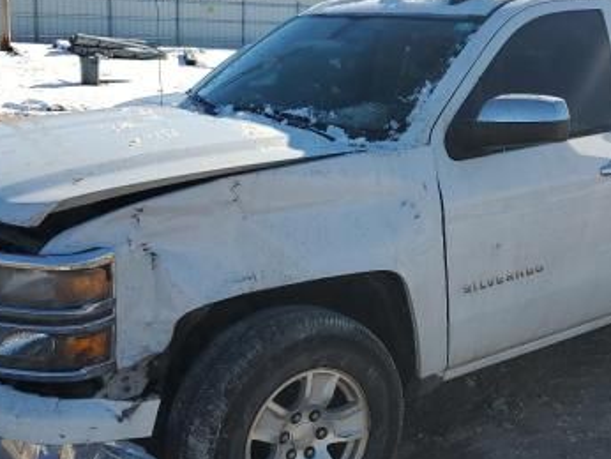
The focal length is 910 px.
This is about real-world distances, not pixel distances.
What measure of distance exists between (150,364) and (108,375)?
133 mm

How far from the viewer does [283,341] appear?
2.92 m

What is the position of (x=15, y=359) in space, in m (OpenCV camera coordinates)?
(-0.83, 0.37, 2.70)

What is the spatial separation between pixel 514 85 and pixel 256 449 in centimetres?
176

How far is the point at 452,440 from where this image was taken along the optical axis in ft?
13.2

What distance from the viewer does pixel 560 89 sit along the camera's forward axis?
3812 millimetres

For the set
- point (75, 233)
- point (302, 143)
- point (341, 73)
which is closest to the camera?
point (75, 233)

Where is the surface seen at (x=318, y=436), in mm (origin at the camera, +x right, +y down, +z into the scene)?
(47, 723, 3154)

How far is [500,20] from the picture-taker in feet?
12.1

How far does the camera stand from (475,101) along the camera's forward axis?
3.49 m

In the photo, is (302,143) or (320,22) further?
(320,22)

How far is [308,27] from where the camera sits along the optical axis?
14.5 ft

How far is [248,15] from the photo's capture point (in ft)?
141

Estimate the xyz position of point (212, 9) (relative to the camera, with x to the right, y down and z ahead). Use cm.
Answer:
(-418, -1005, 4216)

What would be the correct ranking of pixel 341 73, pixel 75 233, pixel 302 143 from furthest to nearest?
pixel 341 73, pixel 302 143, pixel 75 233

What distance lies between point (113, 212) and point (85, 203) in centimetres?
8

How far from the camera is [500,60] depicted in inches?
142

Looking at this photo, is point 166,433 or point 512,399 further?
point 512,399

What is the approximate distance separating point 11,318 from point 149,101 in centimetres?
240

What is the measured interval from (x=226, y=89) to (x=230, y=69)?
256 mm

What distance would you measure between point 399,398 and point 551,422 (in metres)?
1.22

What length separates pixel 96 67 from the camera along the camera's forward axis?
21.2 m
